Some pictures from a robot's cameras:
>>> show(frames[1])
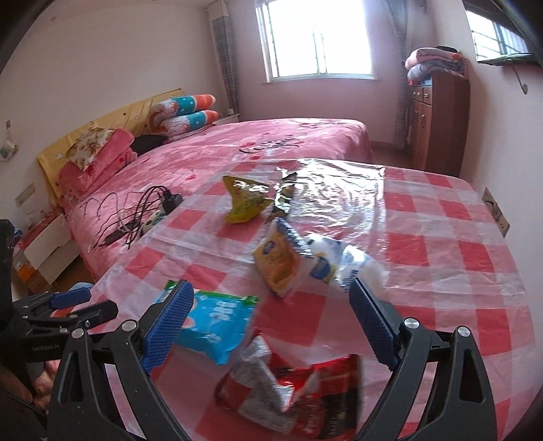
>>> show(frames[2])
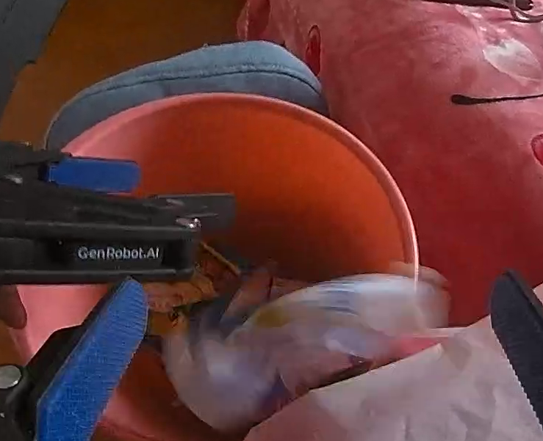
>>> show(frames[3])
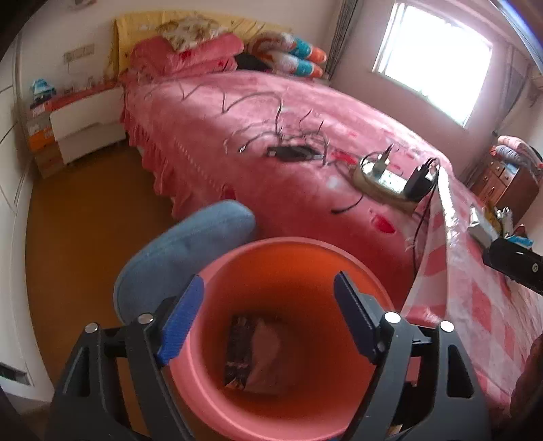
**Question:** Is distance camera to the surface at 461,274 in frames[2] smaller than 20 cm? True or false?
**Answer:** false

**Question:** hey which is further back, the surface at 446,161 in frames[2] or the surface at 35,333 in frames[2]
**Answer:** the surface at 446,161 in frames[2]

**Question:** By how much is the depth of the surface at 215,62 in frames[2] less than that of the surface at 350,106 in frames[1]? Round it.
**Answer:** 174 cm

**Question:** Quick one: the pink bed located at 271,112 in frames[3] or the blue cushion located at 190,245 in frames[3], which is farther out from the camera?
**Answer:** the pink bed

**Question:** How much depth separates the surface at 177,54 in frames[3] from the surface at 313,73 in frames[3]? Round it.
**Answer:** about 84 cm

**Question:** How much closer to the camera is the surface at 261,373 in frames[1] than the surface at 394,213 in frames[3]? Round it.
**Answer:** 25 cm

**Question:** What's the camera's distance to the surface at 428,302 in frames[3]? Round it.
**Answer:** about 16 cm

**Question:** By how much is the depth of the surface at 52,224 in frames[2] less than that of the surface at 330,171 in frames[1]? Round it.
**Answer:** 29 cm

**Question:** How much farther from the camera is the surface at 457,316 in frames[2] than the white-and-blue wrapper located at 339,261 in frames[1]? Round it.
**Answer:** 7 cm

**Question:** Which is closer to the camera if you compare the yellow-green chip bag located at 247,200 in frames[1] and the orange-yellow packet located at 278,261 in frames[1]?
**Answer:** the orange-yellow packet

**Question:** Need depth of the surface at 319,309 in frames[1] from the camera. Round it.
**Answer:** about 18 cm

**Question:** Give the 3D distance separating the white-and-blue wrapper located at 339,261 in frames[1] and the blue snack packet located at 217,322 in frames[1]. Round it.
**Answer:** about 12 cm

